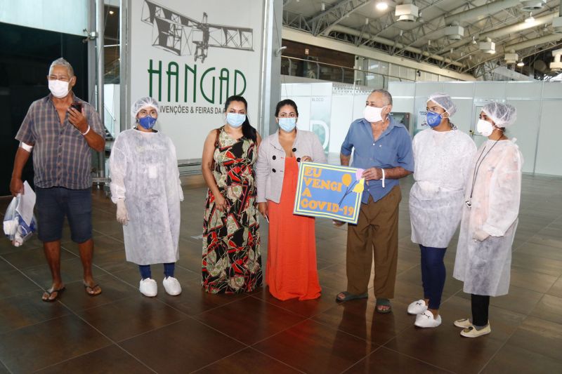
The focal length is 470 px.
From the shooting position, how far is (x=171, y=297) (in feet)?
11.9

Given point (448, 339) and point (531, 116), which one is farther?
point (531, 116)

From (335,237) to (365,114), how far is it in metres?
2.64

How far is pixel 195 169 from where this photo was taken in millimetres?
9484

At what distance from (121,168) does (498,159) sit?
2530 millimetres

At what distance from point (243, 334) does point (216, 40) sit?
722cm

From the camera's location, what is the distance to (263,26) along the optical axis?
9.64 meters

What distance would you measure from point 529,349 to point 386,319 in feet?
2.97

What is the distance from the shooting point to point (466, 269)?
296 centimetres

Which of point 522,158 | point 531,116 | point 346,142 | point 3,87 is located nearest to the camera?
point 522,158

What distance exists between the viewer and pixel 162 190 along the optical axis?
11.5 ft

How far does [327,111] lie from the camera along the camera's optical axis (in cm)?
1672

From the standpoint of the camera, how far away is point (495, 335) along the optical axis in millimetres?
3160

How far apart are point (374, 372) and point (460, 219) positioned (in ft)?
3.85

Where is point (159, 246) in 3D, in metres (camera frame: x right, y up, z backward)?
(-0.92, -0.45, -3.54)

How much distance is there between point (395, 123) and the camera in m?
3.32

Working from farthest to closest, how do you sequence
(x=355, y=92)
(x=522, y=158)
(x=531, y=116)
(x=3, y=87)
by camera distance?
(x=355, y=92) → (x=531, y=116) → (x=3, y=87) → (x=522, y=158)

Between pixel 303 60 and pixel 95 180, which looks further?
pixel 303 60

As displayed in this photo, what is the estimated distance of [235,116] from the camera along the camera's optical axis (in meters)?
3.48

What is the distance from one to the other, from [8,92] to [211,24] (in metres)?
3.72

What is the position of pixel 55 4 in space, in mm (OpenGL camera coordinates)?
(-3771, 3050, -7805)

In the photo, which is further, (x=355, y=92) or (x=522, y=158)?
(x=355, y=92)

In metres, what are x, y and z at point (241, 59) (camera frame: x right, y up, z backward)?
(-0.81, 2.59, -9.53)
